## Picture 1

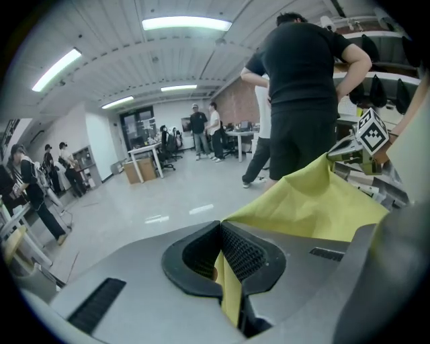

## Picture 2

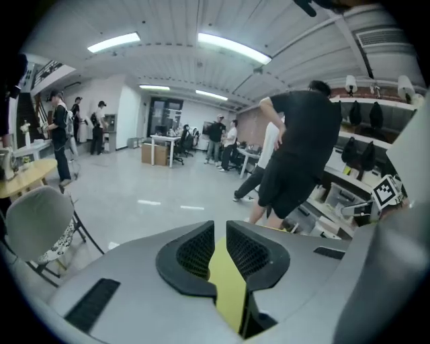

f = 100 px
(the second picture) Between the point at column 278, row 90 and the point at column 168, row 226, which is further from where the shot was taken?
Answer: I'd go with the point at column 278, row 90.
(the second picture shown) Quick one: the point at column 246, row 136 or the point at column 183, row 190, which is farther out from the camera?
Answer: The more distant is the point at column 246, row 136.
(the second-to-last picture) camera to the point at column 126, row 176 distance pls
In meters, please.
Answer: Around 2.5 m.
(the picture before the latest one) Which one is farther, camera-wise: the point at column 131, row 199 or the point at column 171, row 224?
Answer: The more distant is the point at column 131, row 199.
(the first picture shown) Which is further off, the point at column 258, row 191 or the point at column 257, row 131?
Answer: The point at column 257, row 131 is further.
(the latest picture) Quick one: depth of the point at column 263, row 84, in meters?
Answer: 2.3 m from the camera.
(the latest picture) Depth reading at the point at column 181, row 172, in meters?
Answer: About 2.4 m from the camera.
